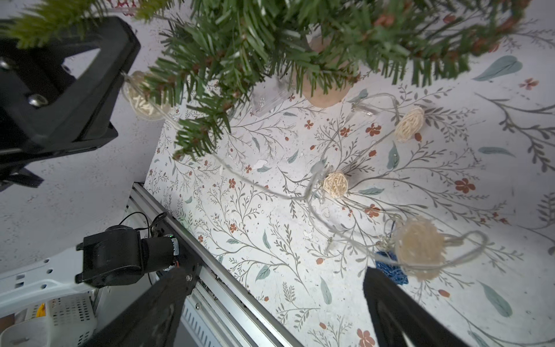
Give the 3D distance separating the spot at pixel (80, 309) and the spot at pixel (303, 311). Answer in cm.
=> 75.2 centimetres
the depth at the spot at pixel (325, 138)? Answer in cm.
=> 29.0 centimetres
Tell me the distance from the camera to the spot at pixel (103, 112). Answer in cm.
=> 12.9 centimetres
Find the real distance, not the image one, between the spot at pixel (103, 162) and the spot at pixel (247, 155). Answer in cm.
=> 47.9 centimetres
